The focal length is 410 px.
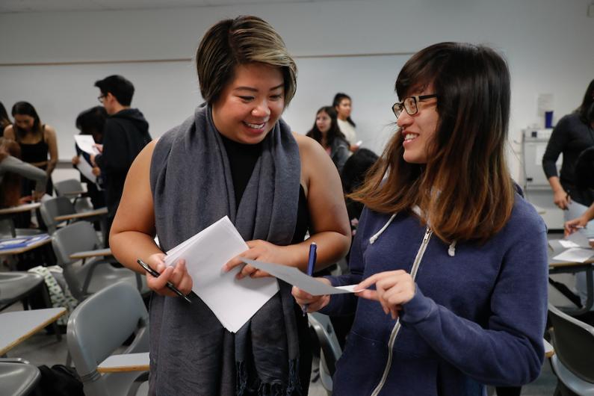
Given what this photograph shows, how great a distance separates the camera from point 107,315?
152 cm

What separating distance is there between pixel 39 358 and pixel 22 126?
2845mm

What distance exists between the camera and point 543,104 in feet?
17.9

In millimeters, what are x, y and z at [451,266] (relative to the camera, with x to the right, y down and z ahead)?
(310, 137, 830)

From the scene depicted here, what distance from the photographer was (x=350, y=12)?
552 cm

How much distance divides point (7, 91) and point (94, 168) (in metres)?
3.63

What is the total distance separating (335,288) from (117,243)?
0.67 meters

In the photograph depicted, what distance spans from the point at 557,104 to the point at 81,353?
6110mm

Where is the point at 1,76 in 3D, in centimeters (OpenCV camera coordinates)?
(-436, -179, 611)

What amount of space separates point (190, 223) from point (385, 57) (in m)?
5.16

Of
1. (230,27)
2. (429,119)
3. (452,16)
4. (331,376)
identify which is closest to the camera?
(429,119)

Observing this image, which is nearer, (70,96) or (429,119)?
(429,119)

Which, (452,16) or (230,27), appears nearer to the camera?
(230,27)

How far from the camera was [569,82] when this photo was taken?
5422 mm

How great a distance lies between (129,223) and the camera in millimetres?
1134

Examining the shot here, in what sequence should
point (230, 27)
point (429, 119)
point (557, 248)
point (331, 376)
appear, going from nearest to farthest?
point (429, 119), point (230, 27), point (331, 376), point (557, 248)

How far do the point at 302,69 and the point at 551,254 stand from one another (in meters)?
4.17

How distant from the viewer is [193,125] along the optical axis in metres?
1.11

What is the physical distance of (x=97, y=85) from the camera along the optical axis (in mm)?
2961

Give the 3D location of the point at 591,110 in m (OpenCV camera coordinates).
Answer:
(1.77, -0.52, 2.50)

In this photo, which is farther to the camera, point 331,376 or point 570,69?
point 570,69

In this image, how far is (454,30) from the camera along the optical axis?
5.41m

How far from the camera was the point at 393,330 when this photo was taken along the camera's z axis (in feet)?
2.92
